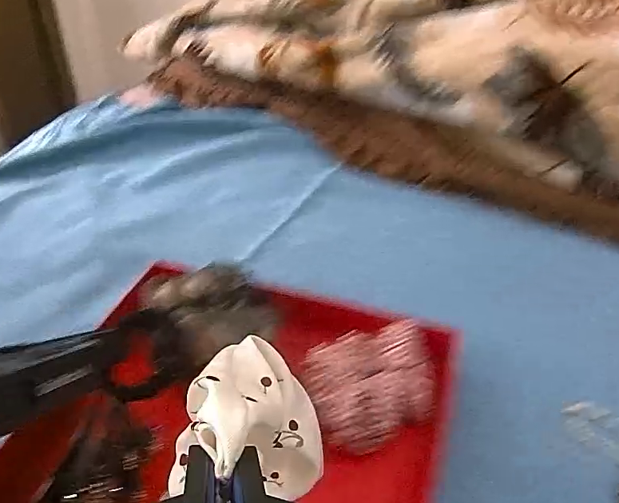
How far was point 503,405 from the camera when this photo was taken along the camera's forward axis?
31.6 cm

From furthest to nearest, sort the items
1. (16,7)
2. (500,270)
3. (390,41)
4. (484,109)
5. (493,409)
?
(16,7) > (390,41) > (484,109) > (500,270) > (493,409)

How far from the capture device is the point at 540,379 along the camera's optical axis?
0.335 m

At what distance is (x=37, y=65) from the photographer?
1001mm

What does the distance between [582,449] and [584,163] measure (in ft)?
1.025

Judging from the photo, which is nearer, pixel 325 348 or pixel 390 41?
pixel 325 348

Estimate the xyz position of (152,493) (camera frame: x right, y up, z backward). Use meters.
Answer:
(-0.086, -0.135, -0.241)

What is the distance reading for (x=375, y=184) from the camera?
0.569 m

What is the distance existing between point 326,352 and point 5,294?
0.303 m

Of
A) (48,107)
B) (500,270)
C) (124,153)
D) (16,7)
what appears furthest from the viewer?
(48,107)

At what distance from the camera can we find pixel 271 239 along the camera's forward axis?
1.533ft

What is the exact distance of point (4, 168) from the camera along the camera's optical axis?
22.96 inches

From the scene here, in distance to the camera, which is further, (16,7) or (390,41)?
(16,7)

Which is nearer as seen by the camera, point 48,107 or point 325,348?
point 325,348

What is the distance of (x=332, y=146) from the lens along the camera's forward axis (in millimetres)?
598

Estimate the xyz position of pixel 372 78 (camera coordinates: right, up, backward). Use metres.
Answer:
(0.076, 0.195, -0.528)

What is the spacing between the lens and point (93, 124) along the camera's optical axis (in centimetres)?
66.7

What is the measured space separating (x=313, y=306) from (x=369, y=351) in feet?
0.194

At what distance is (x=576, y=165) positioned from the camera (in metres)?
0.478

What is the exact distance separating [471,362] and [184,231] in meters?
0.295

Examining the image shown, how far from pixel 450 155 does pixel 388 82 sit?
4.18 inches

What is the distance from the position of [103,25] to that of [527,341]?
1171 millimetres

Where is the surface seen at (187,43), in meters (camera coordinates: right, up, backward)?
(-0.175, 0.333, -0.708)
